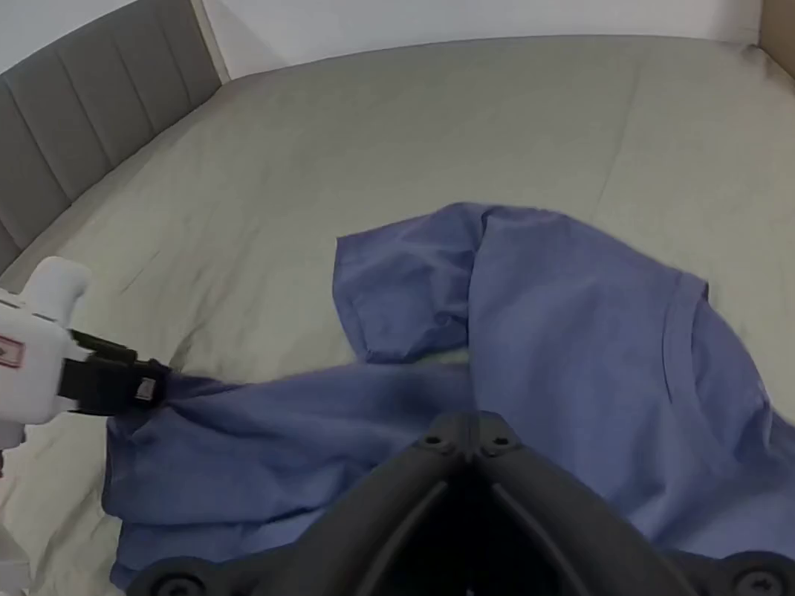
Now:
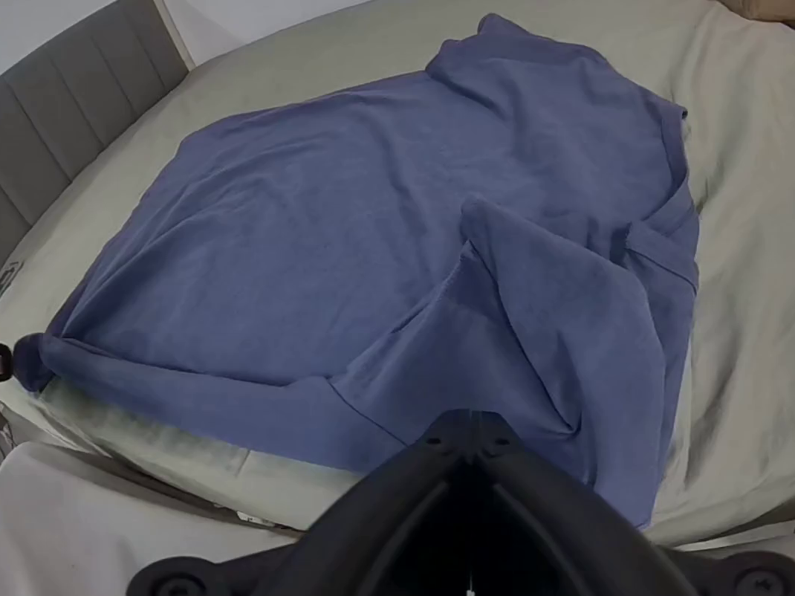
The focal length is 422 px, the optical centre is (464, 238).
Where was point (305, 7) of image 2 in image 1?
[357, 35]
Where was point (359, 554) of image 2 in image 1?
on the gripper
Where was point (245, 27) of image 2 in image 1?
[287, 46]
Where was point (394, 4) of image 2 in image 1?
[461, 57]
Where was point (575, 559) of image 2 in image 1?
on the gripper
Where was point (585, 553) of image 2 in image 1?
on the gripper
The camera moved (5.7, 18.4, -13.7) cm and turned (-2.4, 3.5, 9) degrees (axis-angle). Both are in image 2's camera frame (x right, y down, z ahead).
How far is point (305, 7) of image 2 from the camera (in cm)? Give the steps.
Match in image 1: (357, 35)
Lens distortion: too large to triangulate
Estimated depth ≈ 111.7 cm
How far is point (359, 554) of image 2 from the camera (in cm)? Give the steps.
Match in image 1: it moves with the camera, so can't triangulate
Estimated depth ≈ 5.4 cm
